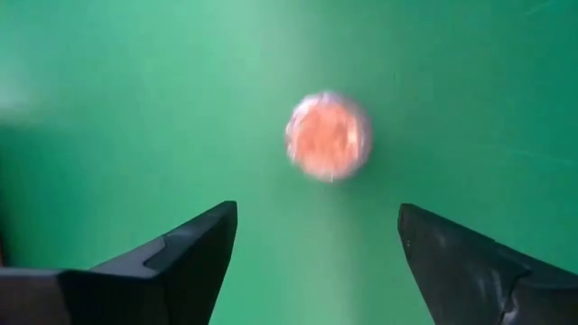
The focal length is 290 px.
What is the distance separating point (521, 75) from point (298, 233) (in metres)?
0.151

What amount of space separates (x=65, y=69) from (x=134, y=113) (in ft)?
0.196

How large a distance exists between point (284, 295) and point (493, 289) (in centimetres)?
14.9

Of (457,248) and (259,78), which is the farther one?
(259,78)

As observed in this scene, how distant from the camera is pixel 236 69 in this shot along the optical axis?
0.178 meters

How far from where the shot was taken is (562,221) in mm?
157

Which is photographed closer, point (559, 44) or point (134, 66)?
point (559, 44)

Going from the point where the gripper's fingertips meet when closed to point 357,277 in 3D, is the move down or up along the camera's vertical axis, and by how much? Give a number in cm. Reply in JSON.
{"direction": "down", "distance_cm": 5.0}

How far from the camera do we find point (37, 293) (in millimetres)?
36

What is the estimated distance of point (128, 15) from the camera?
18.6 centimetres

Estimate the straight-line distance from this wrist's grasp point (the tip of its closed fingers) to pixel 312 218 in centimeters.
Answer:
7.3

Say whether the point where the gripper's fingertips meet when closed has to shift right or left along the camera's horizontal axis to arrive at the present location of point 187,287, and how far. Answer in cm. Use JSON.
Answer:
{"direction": "left", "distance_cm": 3.5}

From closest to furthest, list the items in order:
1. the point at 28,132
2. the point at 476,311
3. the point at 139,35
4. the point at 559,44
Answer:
the point at 476,311 < the point at 559,44 < the point at 139,35 < the point at 28,132

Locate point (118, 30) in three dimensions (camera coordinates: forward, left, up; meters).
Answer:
(0.189, 0.113, 0.089)

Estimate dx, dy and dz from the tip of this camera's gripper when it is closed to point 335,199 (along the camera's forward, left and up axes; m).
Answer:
(0.067, -0.016, -0.001)

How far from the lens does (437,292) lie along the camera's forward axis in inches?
3.23

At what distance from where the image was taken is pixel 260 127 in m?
0.180

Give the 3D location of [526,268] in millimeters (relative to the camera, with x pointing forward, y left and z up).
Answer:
(61, -49, -22)

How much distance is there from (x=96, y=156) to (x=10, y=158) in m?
0.074

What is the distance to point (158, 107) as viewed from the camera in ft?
0.624

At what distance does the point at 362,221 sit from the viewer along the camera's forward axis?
17.6 cm

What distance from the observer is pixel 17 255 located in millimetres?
225

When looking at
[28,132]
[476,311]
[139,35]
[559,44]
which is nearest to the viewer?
[476,311]

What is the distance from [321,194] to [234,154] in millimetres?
60

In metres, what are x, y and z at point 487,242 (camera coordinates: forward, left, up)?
(0.074, -0.050, -0.019)

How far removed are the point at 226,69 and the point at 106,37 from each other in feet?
0.286

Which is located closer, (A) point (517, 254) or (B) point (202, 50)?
(A) point (517, 254)
